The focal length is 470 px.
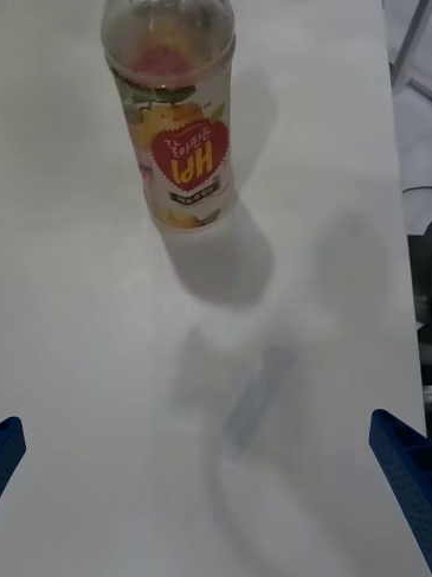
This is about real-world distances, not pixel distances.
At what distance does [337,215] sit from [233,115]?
12.8 cm

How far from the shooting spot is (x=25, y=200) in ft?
1.216

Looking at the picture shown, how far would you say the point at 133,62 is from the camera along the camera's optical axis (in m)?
0.219

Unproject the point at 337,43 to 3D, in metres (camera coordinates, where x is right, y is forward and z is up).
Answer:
(0.112, 0.432, 0.225)

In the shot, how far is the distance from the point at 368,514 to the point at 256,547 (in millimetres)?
69

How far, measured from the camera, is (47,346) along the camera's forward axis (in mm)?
321

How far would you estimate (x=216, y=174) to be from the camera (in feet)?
0.997

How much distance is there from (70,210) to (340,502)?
283 millimetres

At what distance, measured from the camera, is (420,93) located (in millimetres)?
1449

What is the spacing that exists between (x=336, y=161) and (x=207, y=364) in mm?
195

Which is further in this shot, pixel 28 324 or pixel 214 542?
pixel 28 324

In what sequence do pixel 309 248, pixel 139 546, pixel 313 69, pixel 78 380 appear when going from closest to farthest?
pixel 139 546, pixel 78 380, pixel 309 248, pixel 313 69

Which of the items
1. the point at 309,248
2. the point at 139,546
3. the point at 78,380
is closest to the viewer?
the point at 139,546

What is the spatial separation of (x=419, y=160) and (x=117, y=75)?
4.298 feet

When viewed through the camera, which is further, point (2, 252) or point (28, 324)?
point (2, 252)

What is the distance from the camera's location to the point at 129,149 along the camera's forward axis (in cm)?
38.8

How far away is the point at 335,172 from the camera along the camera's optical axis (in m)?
0.374

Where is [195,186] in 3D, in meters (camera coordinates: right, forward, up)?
(-0.013, 0.302, 0.066)

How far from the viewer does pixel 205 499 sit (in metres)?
0.280

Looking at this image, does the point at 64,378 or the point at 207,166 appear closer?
the point at 207,166

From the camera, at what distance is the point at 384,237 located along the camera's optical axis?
0.349 m

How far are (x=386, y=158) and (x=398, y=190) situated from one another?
31 mm

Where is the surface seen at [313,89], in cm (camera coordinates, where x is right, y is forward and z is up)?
(8.5, 41.0, 17.4)
